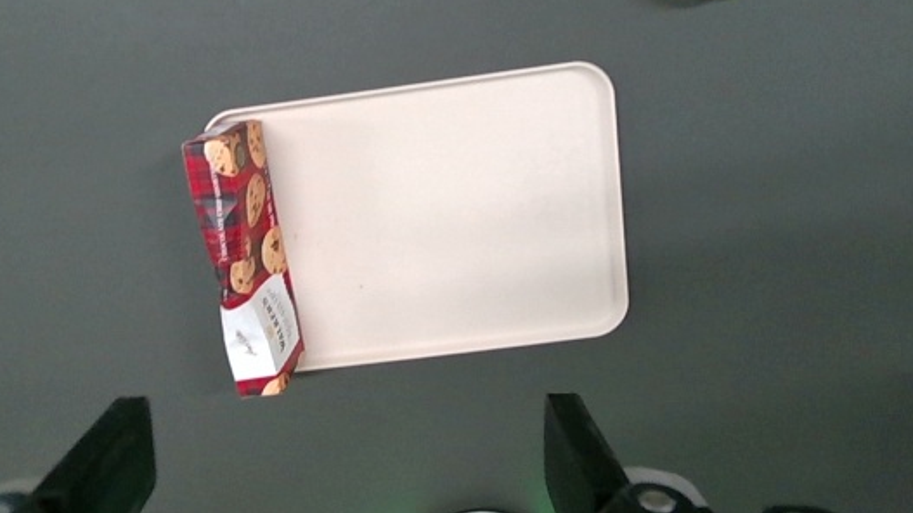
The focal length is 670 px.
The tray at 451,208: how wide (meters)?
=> 0.313
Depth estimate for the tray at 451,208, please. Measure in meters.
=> 0.627
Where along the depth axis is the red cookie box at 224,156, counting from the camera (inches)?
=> 21.4
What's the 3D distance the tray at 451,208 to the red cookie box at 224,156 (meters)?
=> 0.213
